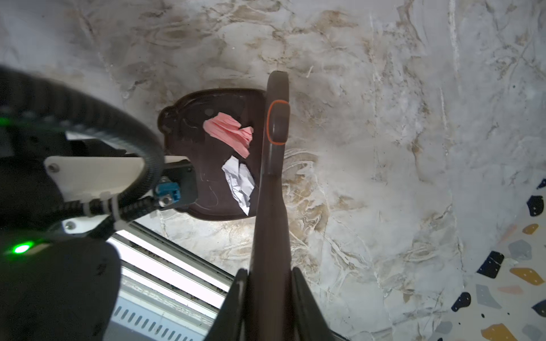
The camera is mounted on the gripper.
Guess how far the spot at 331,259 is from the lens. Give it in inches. 12.9 in
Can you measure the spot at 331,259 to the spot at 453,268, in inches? 10.1 in
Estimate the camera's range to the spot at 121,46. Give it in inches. 9.5 in
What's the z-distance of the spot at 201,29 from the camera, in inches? 9.9 in
